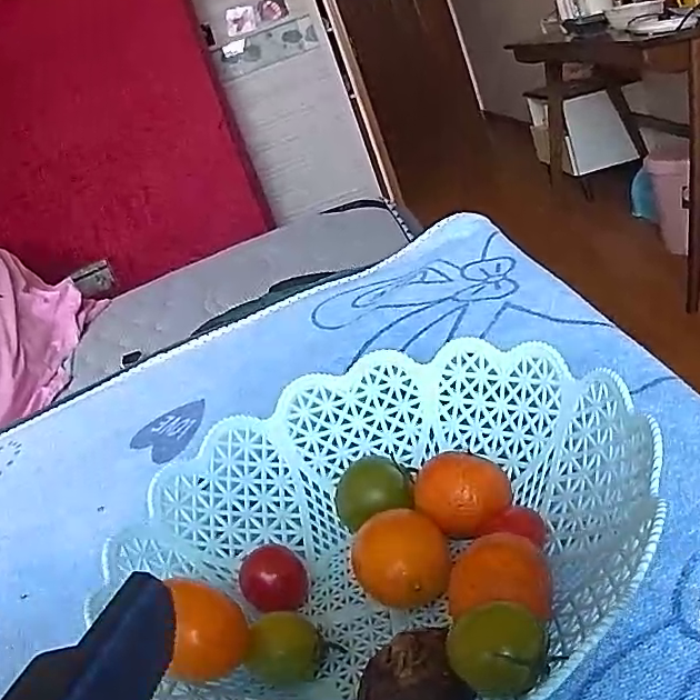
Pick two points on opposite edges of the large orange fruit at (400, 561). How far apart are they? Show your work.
Physical span ≈ 3.8 cm
Edges: (400, 508), (400, 609)
Apparent span = 609 - 508 = 101 px
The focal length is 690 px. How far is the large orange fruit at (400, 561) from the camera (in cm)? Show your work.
Distance from the camera = focal length * physical span / apparent span = 690 * 3.8 / 101 = 26.0 cm
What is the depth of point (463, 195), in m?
3.397
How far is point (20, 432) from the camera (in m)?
0.565
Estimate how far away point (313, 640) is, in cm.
23.3
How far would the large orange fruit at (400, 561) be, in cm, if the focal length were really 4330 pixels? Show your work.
Distance from the camera = focal length * physical span / apparent span = 4330 * 3.8 / 101 = 162.9 cm
